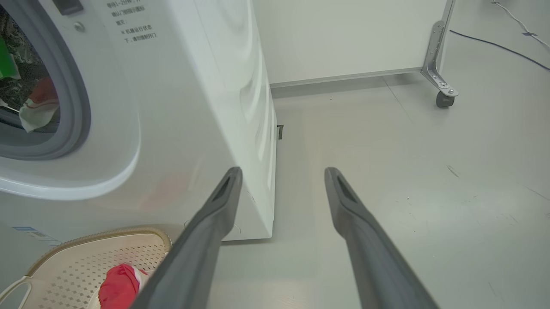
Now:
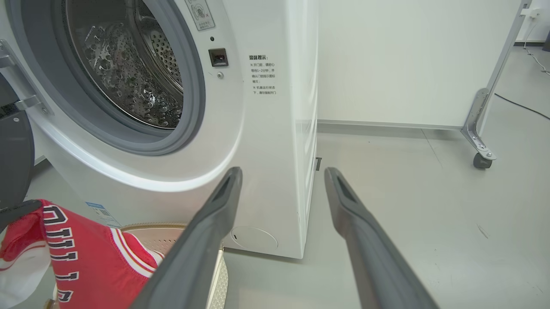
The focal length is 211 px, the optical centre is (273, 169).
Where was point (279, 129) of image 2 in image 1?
[184, 90]
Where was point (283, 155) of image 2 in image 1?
[202, 125]
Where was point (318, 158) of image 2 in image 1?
[279, 125]
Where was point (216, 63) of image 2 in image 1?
[65, 9]
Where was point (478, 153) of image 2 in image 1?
[439, 92]
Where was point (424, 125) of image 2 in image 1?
[383, 71]
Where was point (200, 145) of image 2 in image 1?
[101, 133]
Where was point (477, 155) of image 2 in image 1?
[439, 94]
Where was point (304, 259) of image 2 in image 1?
[273, 237]
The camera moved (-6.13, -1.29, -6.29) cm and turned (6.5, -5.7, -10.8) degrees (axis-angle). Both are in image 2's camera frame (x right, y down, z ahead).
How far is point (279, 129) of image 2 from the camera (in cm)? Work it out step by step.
Same point in image 1: (184, 90)
Lens distortion: small
Corrected for the turn = (184, 90) rotated by (-6.5, 5.7, 10.8) degrees = (223, 106)
Disparity in x = 223 - 279 = -56 px
Pixels from centre = 223 - 273 = -50 px
Depth = (focal length · move right - pixels from centre · move ahead) / disparity = (211 · (-6.13) - (-50) · (-6.29)) / (-56) = (-1293.43 - 314.5) / (-56) = -1607.93 / (-56) = 28.7 cm
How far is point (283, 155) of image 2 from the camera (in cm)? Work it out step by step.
Same point in image 1: (202, 125)
Lens distortion: small
Corrected for the turn = (202, 125) rotated by (-6.5, 5.7, 10.8) degrees = (233, 140)
Disparity in x = 233 - 283 = -50 px
Pixels from centre = 233 - 273 = -40 px
Depth = (focal length · move right - pixels from centre · move ahead) / disparity = (211 · (-6.13) - (-40) · (-6.29)) / (-50) = (-1293.43 - 251.6) / (-50) = -1545.03 / (-50) = 30.9 cm
